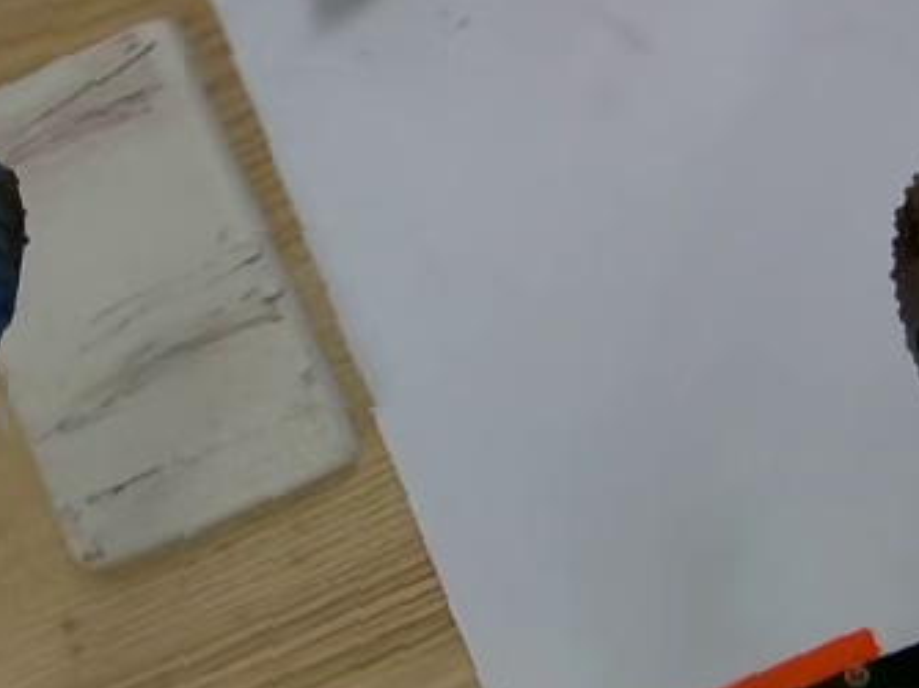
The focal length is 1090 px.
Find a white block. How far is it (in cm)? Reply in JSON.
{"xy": [171, 298], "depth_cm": 22.1}
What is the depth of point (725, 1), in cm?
22.9
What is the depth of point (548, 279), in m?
0.228
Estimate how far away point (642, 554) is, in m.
0.222
